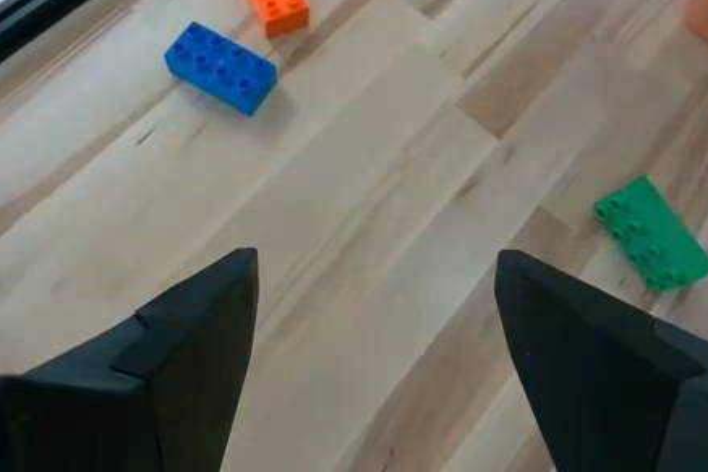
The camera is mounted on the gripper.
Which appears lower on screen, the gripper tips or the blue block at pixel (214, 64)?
The gripper tips.

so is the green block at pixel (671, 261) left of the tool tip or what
No.

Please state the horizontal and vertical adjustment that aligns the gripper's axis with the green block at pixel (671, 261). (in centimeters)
17.5 cm to the right, 8.4 cm down.

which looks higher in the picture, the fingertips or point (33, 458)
The fingertips.

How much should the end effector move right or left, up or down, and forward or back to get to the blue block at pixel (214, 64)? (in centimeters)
8.8 cm to the left, 1.5 cm up, 23.5 cm forward.

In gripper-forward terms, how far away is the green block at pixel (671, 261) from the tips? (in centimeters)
Around 16.3 cm.

